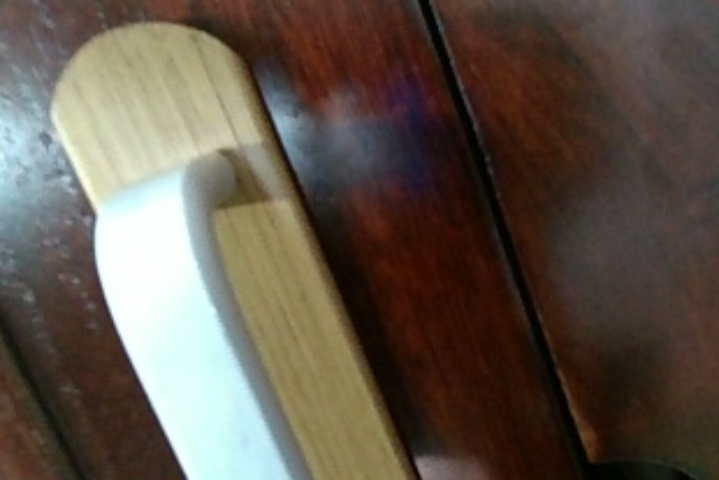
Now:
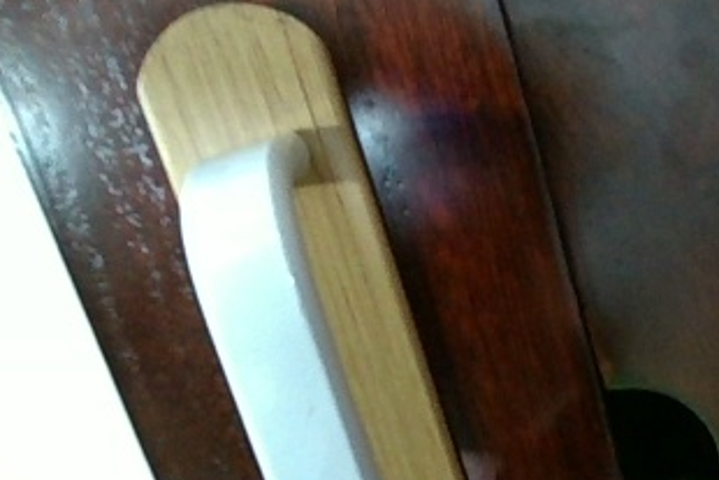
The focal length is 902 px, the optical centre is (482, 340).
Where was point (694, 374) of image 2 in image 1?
[697, 437]
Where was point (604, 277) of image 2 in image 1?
[579, 327]
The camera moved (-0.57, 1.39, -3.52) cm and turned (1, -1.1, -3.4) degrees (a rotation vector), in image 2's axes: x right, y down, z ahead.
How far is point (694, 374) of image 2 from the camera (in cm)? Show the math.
Same point in image 1: (697, 437)
Lens distortion: small
With the camera's turn undone = (697, 437) rotated by (-1, 1.1, 3.4) degrees = (709, 467)
Shift in y = 467 - 374 = 93 px
Pixels from centre = 467 - 340 = 127 px
Depth = (focal length × move down - pixels from centre × move ahead) / shift = (902 × 1.39 - 127 × (-3.52)) / 93 = (1253.78 - (-447.04)) / 93 = 1700.82 / 93 = 18.3 cm
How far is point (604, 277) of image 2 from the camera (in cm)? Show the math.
Same point in image 1: (579, 327)
Lens distortion: small
With the camera's turn undone = (579, 327) rotated by (-1, 1.1, 3.4) degrees = (597, 349)
Shift in y = 349 - 277 = 72 px
Pixels from centre = 349 - 340 = 9 px
Depth = (focal length × move down - pixels from centre × move ahead) / shift = (902 × 1.39 - 9 × (-3.52)) / 72 = (1253.78 - (-31.68)) / 72 = 1285.46 / 72 = 17.9 cm
